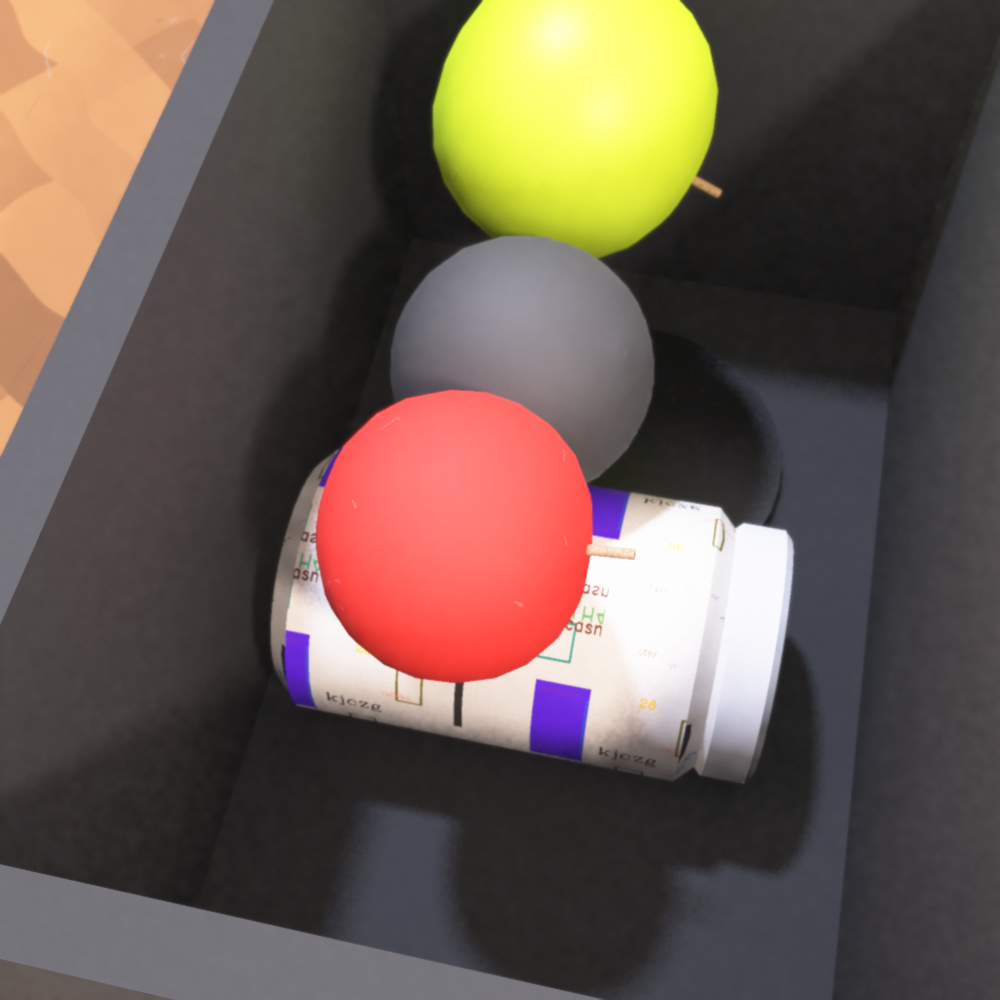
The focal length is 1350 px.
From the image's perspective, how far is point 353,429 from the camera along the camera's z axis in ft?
1.478

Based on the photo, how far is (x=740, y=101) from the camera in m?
0.403

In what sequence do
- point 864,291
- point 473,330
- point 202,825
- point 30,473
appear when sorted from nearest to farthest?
point 30,473 < point 473,330 < point 202,825 < point 864,291

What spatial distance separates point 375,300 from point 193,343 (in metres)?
0.160

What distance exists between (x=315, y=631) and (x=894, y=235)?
23.0 centimetres

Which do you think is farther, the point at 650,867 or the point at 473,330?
the point at 650,867

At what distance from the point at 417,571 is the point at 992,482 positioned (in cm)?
12.0

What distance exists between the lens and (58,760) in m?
0.267

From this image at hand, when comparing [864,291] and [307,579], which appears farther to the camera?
[864,291]

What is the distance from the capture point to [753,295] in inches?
18.67

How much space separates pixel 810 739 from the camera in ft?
1.290

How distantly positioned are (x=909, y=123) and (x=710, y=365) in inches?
3.95

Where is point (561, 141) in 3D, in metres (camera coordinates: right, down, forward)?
(0.015, -0.086, 0.323)

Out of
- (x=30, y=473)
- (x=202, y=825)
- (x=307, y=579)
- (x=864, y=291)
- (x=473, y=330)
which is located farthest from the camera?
(x=864, y=291)

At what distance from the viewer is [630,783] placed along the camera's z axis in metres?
0.388

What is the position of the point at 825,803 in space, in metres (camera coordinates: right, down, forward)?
(0.092, 0.086, 0.384)

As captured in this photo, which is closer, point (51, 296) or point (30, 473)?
point (30, 473)

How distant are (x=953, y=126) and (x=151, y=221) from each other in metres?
0.240

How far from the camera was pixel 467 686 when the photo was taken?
1.127 feet

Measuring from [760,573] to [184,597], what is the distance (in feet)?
0.466

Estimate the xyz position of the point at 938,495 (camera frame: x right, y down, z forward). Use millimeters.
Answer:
(108, -1, 335)

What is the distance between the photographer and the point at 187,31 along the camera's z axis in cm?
55.5

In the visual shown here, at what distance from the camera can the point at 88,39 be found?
1.819 feet
